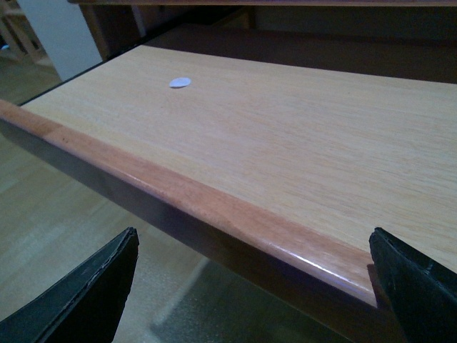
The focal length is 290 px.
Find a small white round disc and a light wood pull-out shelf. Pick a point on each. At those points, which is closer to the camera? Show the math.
Small white round disc: pixel (180, 81), depth ≈ 32.6 cm
Light wood pull-out shelf: pixel (215, 207), depth ≈ 15.1 cm
Compare the depths: 15.1 < 32.6
Answer: light wood pull-out shelf
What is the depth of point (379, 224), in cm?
15.0
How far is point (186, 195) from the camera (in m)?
0.16
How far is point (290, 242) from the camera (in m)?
0.13
